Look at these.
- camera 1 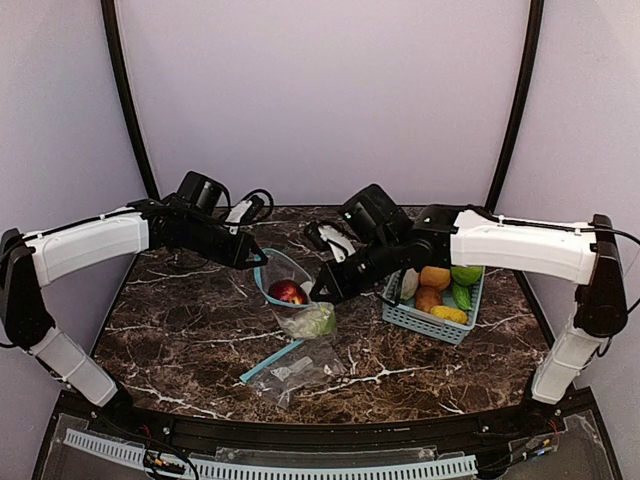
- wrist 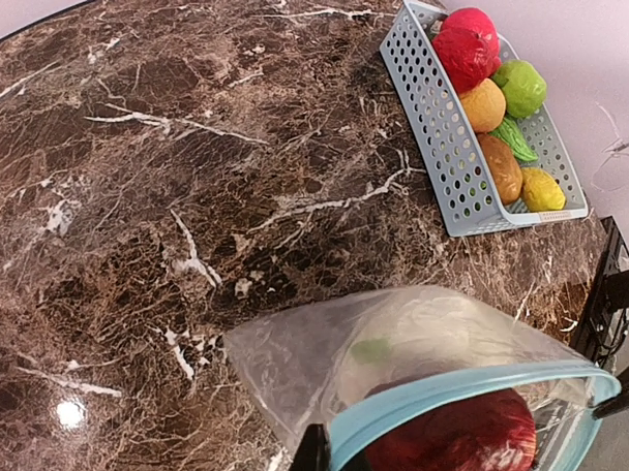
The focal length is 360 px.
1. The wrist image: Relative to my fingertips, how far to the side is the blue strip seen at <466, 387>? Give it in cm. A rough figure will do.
right: 4 cm
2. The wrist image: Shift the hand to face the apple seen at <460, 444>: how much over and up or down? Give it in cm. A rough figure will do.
right: 5 cm, down: 3 cm
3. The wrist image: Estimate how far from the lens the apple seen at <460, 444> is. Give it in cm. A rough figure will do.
12 cm
